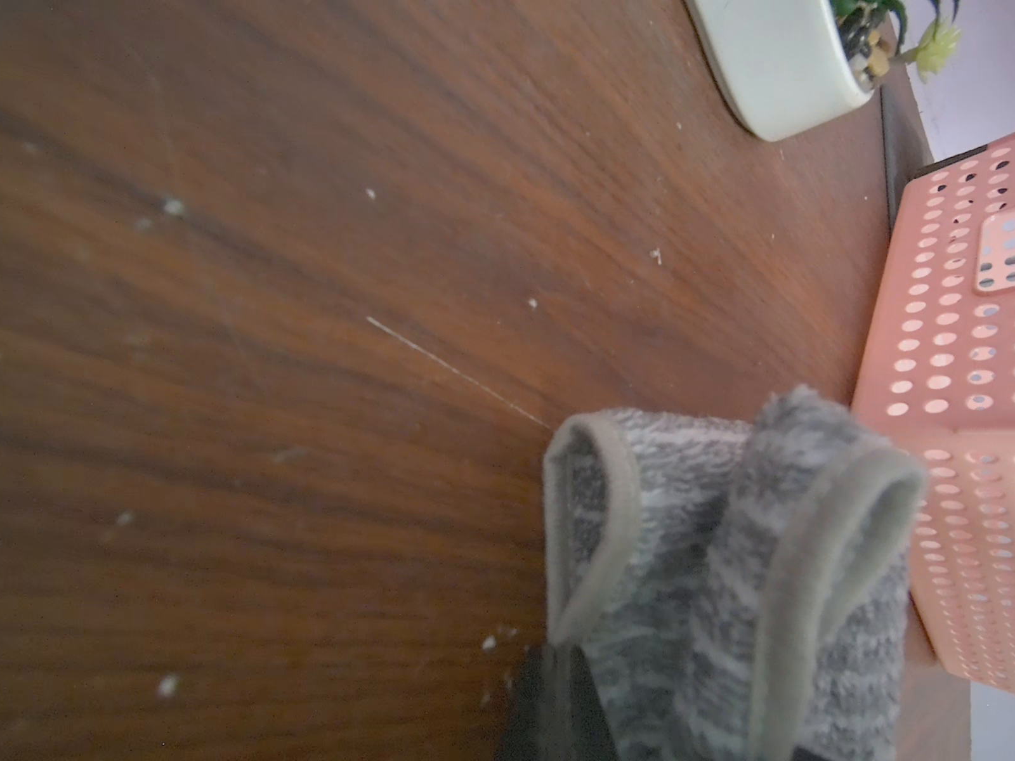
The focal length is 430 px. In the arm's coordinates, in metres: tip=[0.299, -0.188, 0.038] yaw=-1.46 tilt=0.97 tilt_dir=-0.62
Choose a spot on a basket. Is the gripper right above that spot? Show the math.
Basket: at (971, 389)
Going straight down, the gripper lands at: (526, 645)
Error right in the picture ≈ 0.199 m
Error up in the picture ≈ 0.079 m
Picture right, in the arm's axes = (cos(yaw), sin(yaw)) = (cos(-1.46), sin(-1.46)) = (0.111, -0.994)
Picture up, in the arm's axes = (-sin(yaw), cos(yaw)) = (0.994, 0.111)
Move = error right × picture right + error up × picture up = 0.199 × (0.111, -0.994) + 0.079 × (0.994, 0.111) = (0.101, -0.189) m
New position = tip + move = (0.299, -0.188) + (0.101, -0.189) = (0.400, -0.377) m
Distance to move = √(0.101² + (-0.189)²) = 0.214 m
Lined up (within 0.02 m)? 0.214 ≥ 0.02, so no
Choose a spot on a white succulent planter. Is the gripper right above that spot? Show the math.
White succulent planter: at (772, 45)
Going straight down, the gripper lands at: (526, 645)
Error right in the picture ≈ 0.065 m
Error up in the picture ≈ 0.174 m
Picture right, in the arm's axes = (cos(yaw), sin(yaw)) = (cos(-1.46), sin(-1.46)) = (0.111, -0.994)
Picture up, in the arm's axes = (-sin(yaw), cos(yaw)) = (0.994, 0.111)
Move = error right × picture right + error up × picture up = 0.065 × (0.111, -0.994) + 0.174 × (0.994, 0.111) = (0.180, -0.045) m
New position = tip + move = (0.299, -0.188) + (0.180, -0.045) = (0.479, -0.233) m
Distance to move = √(0.180² + (-0.045)²) = 0.186 m
Lined up (within 0.02 m)? 0.186 ≥ 0.02, so no
